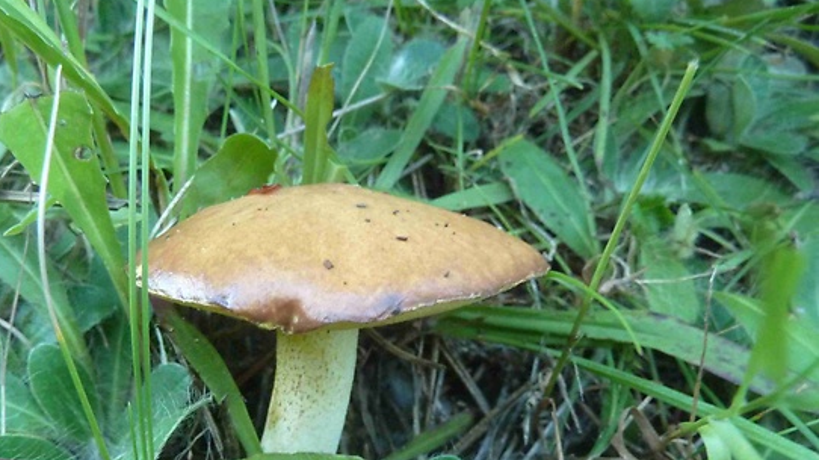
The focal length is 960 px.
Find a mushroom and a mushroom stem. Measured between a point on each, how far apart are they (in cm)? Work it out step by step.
Mushroom: at (330, 283), depth ≈ 16.8 cm
Mushroom stem: at (310, 391), depth ≈ 20.2 cm
Gap in the image plane ≈ 2.2 cm
Depth gap = 20.2 − 16.8 = 3.4 cm
Distance = √(gap in the image plane² + depth gap²) = √(2.2² + 3.4²) = 4.0 cm
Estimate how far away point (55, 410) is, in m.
0.204
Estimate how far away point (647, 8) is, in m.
0.258
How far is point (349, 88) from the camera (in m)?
0.266
